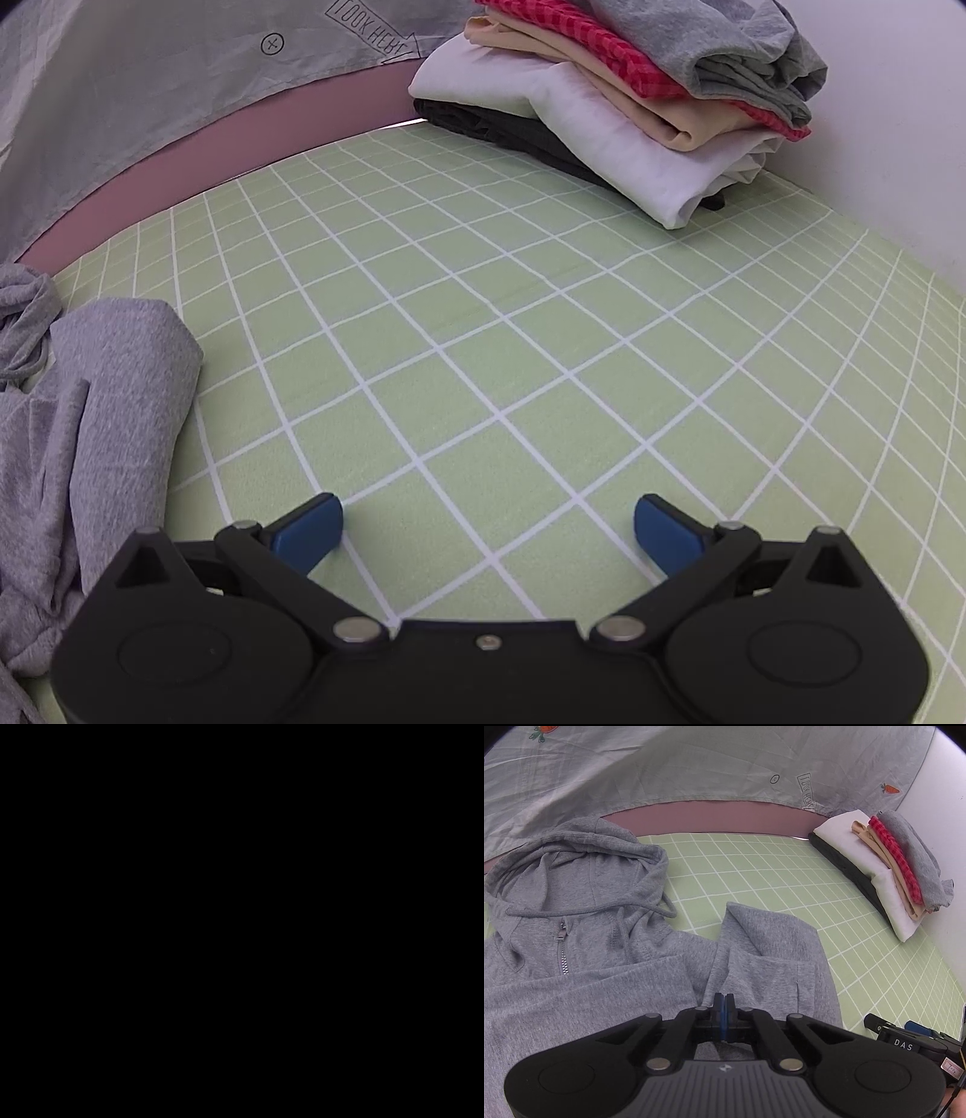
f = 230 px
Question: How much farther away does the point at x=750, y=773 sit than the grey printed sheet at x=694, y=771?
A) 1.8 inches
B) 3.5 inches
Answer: A)

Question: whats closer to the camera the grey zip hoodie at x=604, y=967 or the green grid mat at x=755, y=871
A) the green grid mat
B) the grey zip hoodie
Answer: B)

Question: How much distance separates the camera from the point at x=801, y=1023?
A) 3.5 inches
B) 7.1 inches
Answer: A)

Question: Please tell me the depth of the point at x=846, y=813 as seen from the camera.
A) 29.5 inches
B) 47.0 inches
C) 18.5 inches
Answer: C)

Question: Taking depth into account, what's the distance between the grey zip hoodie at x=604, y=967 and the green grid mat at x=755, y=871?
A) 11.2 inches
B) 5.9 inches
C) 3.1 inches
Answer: A)

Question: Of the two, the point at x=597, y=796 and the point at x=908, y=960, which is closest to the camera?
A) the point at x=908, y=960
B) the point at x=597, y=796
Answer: B)

